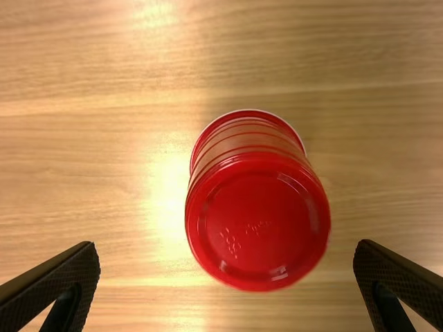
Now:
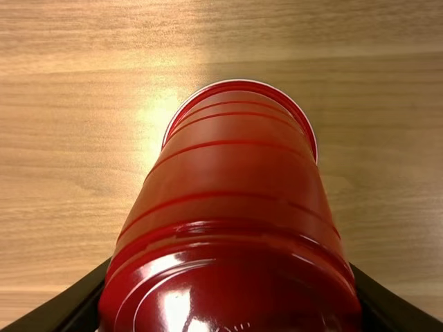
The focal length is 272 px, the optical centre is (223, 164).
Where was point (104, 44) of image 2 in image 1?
[151, 87]
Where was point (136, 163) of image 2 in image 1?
[168, 172]
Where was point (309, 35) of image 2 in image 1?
[289, 78]
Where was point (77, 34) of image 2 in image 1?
[132, 81]
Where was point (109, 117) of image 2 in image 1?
[150, 137]
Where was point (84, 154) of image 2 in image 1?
[129, 165]
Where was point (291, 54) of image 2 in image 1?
[278, 91]
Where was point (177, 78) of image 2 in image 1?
[200, 109]
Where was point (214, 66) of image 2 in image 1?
[226, 100]
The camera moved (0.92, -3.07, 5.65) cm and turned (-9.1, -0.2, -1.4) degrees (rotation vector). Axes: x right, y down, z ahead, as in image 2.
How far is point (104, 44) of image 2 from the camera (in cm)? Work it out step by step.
Match in image 1: (151, 87)
Lens distortion: small
Corrected for the turn = (151, 87) rotated by (9.1, 0.2, 1.4) degrees = (150, 36)
Shift in x = 150 - 104 = 46 px
Pixels from centre = 150 - 223 = -73 px
Depth = (focal length × move right - pixels from centre × move ahead) / shift = (272 × 0.92 - (-73) × 5.65) / 46 = (250.24 - (-412.45)) / 46 = 662.69 / 46 = 14.4 cm
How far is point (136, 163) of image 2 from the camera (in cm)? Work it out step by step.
Match in image 1: (168, 172)
Lens distortion: small
Corrected for the turn = (168, 172) rotated by (9.1, 0.2, 1.4) degrees = (169, 127)
Shift in y = 127 - 163 = -36 px
Pixels from centre = 127 - 164 = -37 px
Depth = (focal length × move down - pixels from centre × move ahead) / shift = (272 × (-3.07) - (-37) × 5.65) / (-36) = (-835.04 - (-209.05)) / (-36) = -625.99 / (-36) = 17.4 cm
